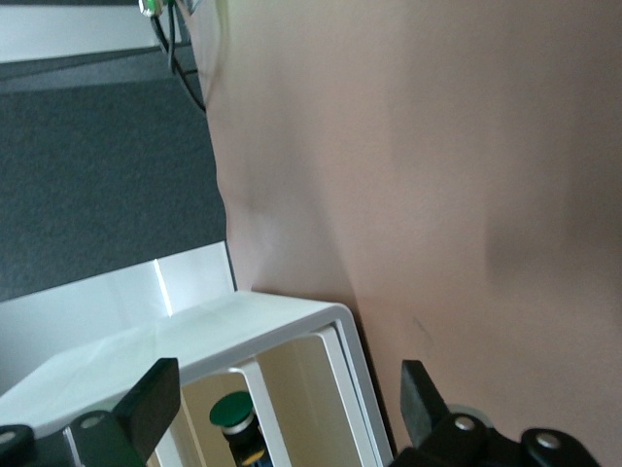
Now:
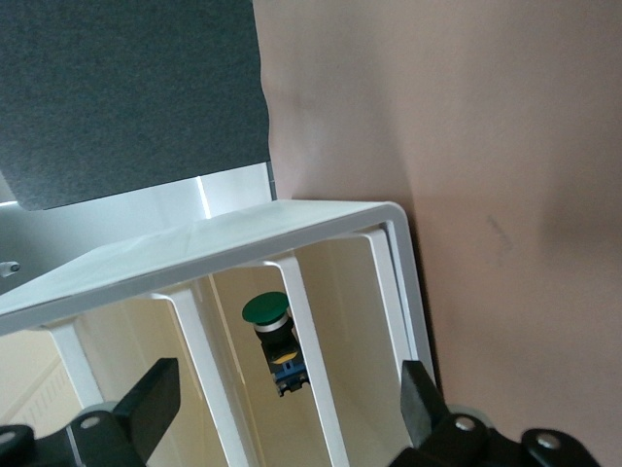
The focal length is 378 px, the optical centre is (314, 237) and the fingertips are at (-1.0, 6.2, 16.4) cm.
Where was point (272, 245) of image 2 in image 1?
[236, 354]
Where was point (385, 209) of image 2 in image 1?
[334, 310]
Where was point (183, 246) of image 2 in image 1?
[151, 356]
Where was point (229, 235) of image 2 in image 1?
[196, 342]
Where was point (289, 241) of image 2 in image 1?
[251, 348]
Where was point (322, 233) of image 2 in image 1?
[280, 336]
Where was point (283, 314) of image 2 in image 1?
[249, 413]
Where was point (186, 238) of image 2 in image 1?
[151, 345]
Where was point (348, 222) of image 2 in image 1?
[303, 324]
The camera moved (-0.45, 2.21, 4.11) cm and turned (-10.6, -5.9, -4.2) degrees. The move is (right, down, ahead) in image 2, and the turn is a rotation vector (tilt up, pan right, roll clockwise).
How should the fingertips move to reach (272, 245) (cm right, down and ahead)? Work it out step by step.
In image 1: (236, 354)
Lens distortion: small
Without the rotation = (236, 354) rotated by (10.6, 5.9, 4.2) degrees = (273, 275)
Shift in y = 275 - 245 = 30 px
Pixels from centre = 275 - 237 = 38 px
Depth = (focal length × move down - pixels from centre × move ahead) / shift = (378 × 2.21 - 38 × 4.11) / 30 = (835.38 - 156.18) / 30 = 679.2 / 30 = 22.6 cm
Right of the camera = (x - centre x) × depth / focal length = (272 - 314) × 22.6 / 378 = -2.5 cm
Down from the camera = (y - centre y) × depth / focal length = (245 - 237) × 22.6 / 378 = 0.5 cm
From the fingertips = (right, down, depth) - fingertips = (-2.5, 0.5, 22.6) - (-1.0, 6.2, 16.4) = (-1.5, -5.7, 6.2) cm
Between the fingers? no
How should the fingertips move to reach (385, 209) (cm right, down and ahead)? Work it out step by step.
In image 1: (334, 310)
Lens distortion: small
Without the rotation = (334, 310) rotated by (10.6, 5.9, 4.2) degrees = (370, 242)
Shift in y = 242 - 209 = 33 px
Pixels from centre = 242 - 237 = 5 px
Depth = (focal length × move down - pixels from centre × move ahead) / shift = (378 × 2.21 - 5 × 4.11) / 33 = (835.38 - 20.55) / 33 = 814.83 / 33 = 24.7 cm
Right of the camera = (x - centre x) × depth / focal length = (385 - 314) × 24.7 / 378 = 4.6 cm
Down from the camera = (y - centre y) × depth / focal length = (209 - 237) × 24.7 / 378 = -1.8 cm
From the fingertips = (right, down, depth) - fingertips = (4.6, -1.8, 24.7) - (-1.0, 6.2, 16.4) = (5.6, -8.0, 8.3) cm
Between the fingers? no
